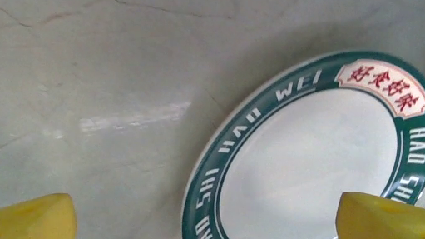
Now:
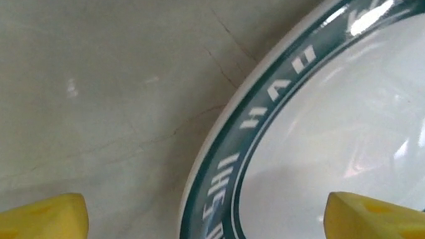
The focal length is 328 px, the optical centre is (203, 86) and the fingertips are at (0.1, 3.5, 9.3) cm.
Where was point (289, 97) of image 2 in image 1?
[248, 136]
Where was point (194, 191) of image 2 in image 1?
[191, 188]
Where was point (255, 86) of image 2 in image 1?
[225, 128]
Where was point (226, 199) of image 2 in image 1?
[211, 199]
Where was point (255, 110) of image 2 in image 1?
[227, 142]
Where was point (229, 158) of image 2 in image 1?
[212, 170]
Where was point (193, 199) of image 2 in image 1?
[191, 194]
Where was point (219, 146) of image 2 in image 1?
[205, 162]
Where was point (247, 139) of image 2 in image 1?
[223, 159]
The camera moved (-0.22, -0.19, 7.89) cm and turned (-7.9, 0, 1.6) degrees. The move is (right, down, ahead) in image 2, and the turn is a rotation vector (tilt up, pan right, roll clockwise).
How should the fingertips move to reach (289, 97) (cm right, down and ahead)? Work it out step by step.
In image 1: (248, 136)
Lens distortion: small
Without the rotation = (248, 136) rotated by (7.9, 0, -1.6) degrees = (248, 89)
Disparity in x = 248 − 289 = -41 px
Pixels from centre = 248 − 203 = 45 px
Depth = (focal length × move right − pixels from centre × move ahead) / disparity = (328 × (-0.22) − 45 × 7.89) / (-41) = (-72.16 − 355.05) / (-41) = -427.21 / (-41) = 10.4 cm
Right of the camera = (x − centre x) × depth / focal length = (289 − 203) × 10.4 / 328 = 2.7 cm
Down from the camera = (y − centre y) × depth / focal length = (97 − 86) × 10.4 / 328 = 0.3 cm
Offset = (right, down, depth) − fingertips = (2.7, 0.3, 10.4) − (0.1, 3.5, 9.3) = (2.6, -3.2, 1.1) cm
Between the fingers? no
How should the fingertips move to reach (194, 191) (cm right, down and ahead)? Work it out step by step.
In image 1: (191, 188)
Lens distortion: small
Without the rotation = (191, 188) rotated by (7.9, 0, -1.6) degrees = (194, 140)
Disparity in y = 140 − 191 = -51 px
Pixels from centre = 140 − 86 = 54 px
Depth = (focal length × move down − pixels from centre × move ahead) / disparity = (328 × (-0.19) − 54 × 7.89) / (-51) = (-62.32 − 426.06) / (-51) = -488.38 / (-51) = 9.6 cm
Right of the camera = (x − centre x) × depth / focal length = (194 − 203) × 9.6 / 328 = -0.3 cm
Down from the camera = (y − centre y) × depth / focal length = (191 − 86) × 9.6 / 328 = 3.1 cm
Offset = (right, down, depth) − fingertips = (-0.3, 3.1, 9.6) − (0.1, 3.5, 9.3) = (-0.4, -0.4, 0.3) cm
Between the fingers? yes
